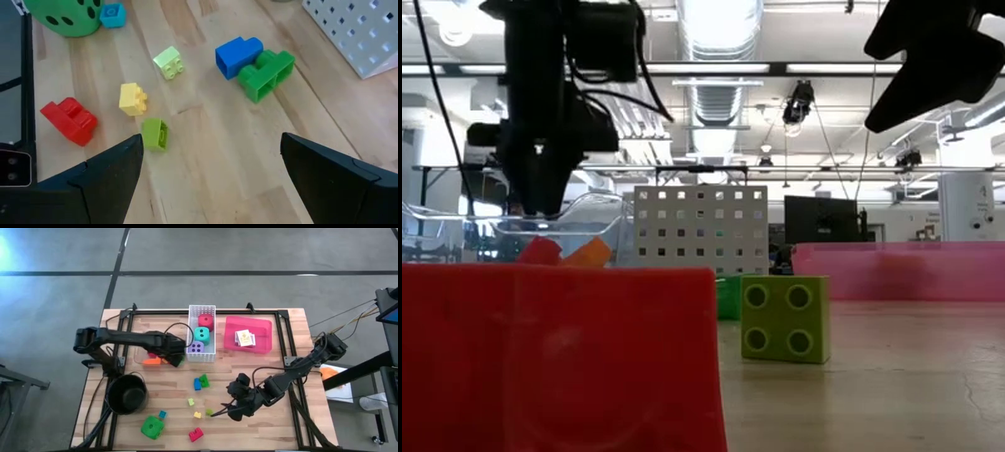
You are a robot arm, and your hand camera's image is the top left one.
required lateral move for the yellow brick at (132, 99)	left
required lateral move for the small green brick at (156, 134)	left
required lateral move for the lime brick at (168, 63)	left
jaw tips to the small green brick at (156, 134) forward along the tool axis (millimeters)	104
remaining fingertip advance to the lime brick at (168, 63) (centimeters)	17
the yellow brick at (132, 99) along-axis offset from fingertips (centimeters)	14
